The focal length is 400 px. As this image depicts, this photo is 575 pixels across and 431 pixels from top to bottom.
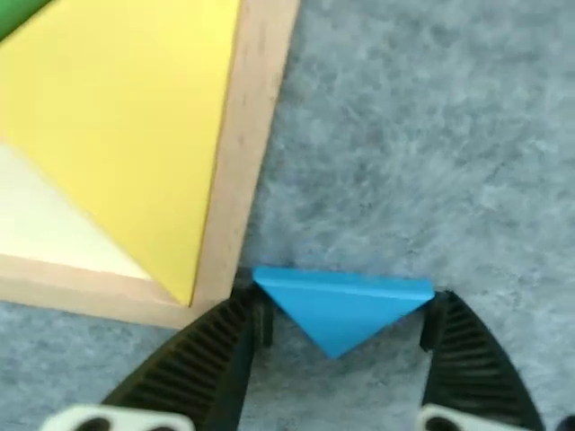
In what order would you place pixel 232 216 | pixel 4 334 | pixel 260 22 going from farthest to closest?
pixel 4 334 → pixel 232 216 → pixel 260 22

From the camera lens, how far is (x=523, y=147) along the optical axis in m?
0.091

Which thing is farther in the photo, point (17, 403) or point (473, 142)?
point (17, 403)

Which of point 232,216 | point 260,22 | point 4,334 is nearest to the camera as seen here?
point 260,22

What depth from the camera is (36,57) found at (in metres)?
0.078

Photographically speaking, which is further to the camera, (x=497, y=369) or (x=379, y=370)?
(x=379, y=370)

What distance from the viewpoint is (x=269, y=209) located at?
3.96 inches

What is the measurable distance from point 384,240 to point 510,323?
0.165ft

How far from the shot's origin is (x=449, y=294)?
110 mm

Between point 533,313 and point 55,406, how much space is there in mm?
160

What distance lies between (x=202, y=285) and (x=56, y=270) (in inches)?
1.52

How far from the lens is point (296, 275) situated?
0.107 meters

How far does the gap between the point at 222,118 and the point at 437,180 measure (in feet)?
0.168

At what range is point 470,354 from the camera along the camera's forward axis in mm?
90

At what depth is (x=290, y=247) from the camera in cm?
10.6

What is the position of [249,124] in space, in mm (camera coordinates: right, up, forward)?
(-10, 18, 80)

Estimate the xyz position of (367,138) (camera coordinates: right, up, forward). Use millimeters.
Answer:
(15, 17, 91)

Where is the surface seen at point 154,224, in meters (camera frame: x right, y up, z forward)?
(-0.034, -0.002, 0.096)

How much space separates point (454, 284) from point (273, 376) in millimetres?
65

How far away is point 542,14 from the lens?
0.252 ft

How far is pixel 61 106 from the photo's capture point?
82mm

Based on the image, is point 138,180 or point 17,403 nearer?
point 138,180
